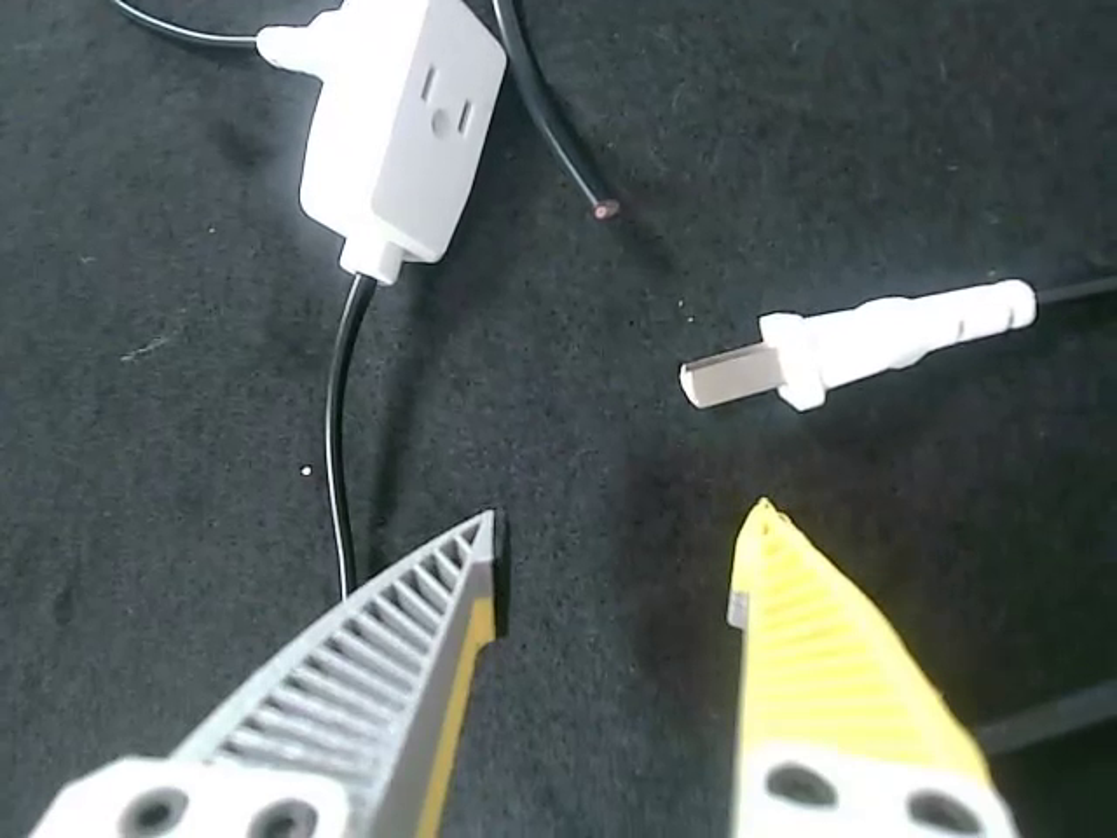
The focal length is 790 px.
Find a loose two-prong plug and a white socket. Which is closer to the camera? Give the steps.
Loose two-prong plug: pixel (854, 339), depth ≈ 12.7 cm
White socket: pixel (395, 130), depth ≈ 14.9 cm
Depths: 12.7 < 14.9
Closer to the camera: loose two-prong plug
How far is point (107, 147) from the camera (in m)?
0.214
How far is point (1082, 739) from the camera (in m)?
0.120
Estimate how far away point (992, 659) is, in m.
0.125
